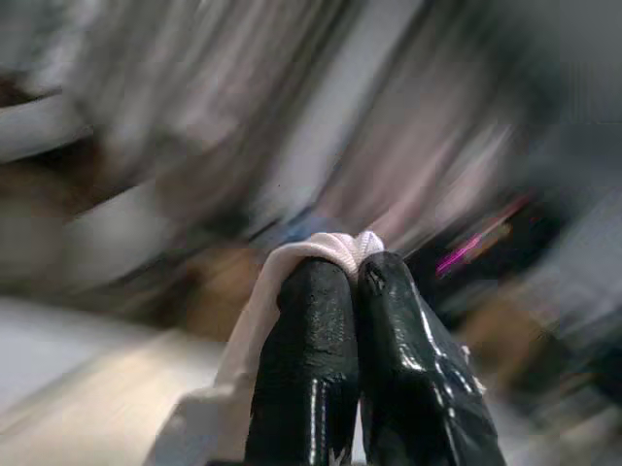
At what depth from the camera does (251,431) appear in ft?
0.195

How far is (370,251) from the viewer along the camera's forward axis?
0.092 metres

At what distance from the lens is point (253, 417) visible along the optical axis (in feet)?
0.197

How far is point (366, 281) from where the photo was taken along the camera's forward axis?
0.081 metres
